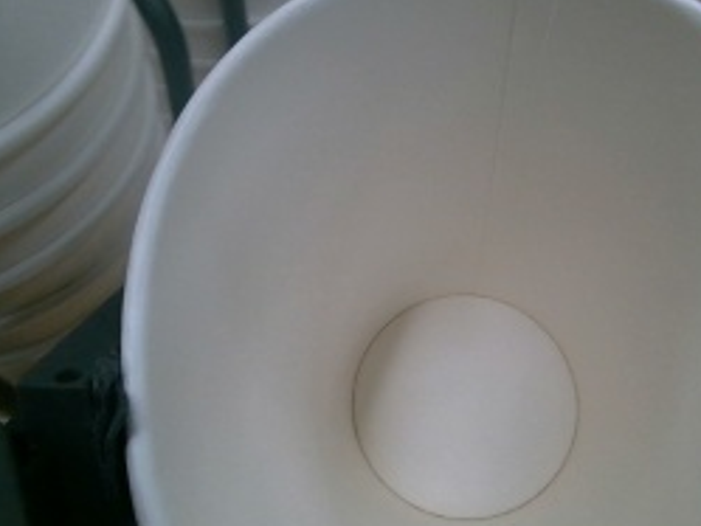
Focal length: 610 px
(1) Could you estimate how far the point at (88, 147) is from the camera?
[A] 4 cm [B] 10 cm [C] 7 cm
Solution: B
(2) Determine whether the point at (471, 398) is located at a distance greater than 8.4 cm from the camera.
[A] Yes [B] No
Solution: A
(3) how far is the point at (125, 217) from the point at (54, 333) in real life
[cm] Roughly is fine.
Solution: 3 cm
